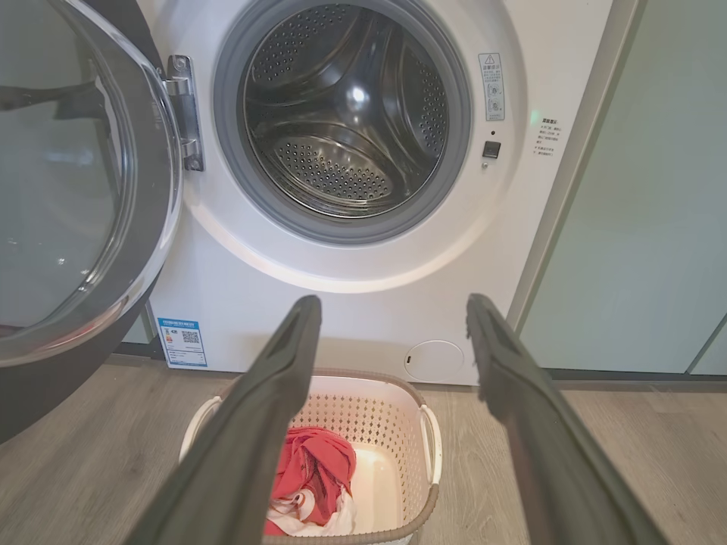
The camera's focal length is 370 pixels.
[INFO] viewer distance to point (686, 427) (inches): 27.6
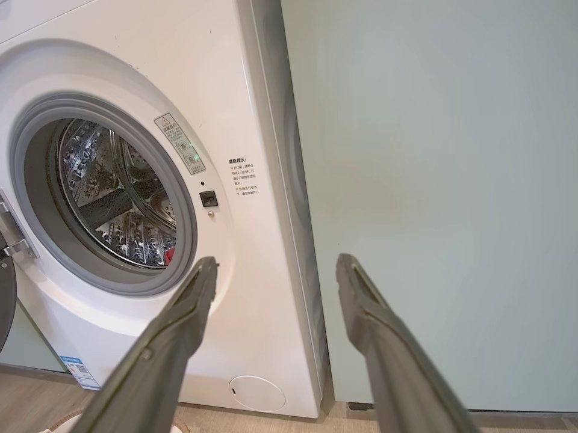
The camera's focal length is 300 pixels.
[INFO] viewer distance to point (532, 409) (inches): 18.4
